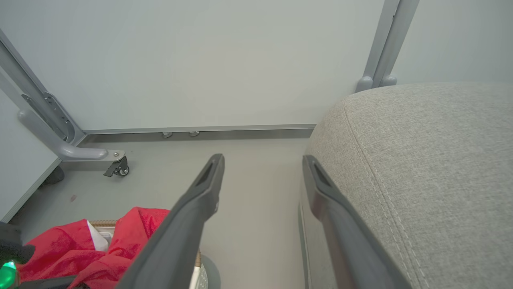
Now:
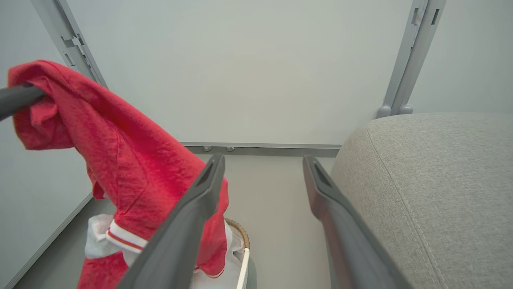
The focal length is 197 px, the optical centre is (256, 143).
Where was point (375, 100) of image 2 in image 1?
[355, 72]
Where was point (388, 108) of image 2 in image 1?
[369, 79]
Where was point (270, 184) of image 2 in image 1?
[239, 173]
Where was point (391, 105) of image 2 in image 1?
[372, 76]
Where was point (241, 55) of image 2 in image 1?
[188, 15]
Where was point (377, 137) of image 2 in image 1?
[357, 118]
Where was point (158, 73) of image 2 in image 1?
[86, 43]
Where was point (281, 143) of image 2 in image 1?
[249, 125]
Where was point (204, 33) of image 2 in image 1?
out of view
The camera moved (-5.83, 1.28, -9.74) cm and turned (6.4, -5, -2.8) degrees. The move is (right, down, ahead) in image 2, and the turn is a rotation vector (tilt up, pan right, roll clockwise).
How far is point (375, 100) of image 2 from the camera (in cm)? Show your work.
In image 1: (355, 72)
Lens distortion: small
With the camera's turn undone = (355, 72) rotated by (-6.4, 5, 2.8) degrees = (377, 99)
Disparity in x = 377 - 375 = 2 px, too small to triangulate
Depth ≈ 60.9 cm
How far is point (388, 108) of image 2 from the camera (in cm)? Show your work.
In image 1: (369, 79)
Lens distortion: small
With the camera's turn undone = (369, 79) rotated by (-6.4, 5, 2.8) degrees = (392, 106)
Disparity in x = 392 - 388 = 4 px, too small to triangulate
Depth ≈ 60.6 cm
